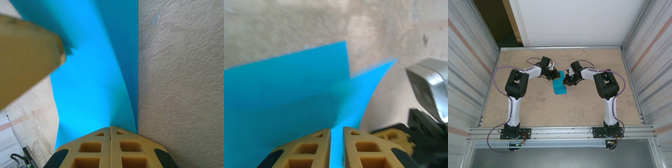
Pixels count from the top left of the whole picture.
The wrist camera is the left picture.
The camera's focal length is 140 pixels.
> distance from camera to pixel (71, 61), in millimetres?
95 mm
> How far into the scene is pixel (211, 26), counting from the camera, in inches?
1.6 in
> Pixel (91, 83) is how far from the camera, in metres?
0.088 m
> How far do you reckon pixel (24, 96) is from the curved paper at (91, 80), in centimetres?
21.0 cm
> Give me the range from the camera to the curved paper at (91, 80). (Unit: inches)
3.5 in
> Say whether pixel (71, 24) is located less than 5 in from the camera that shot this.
yes
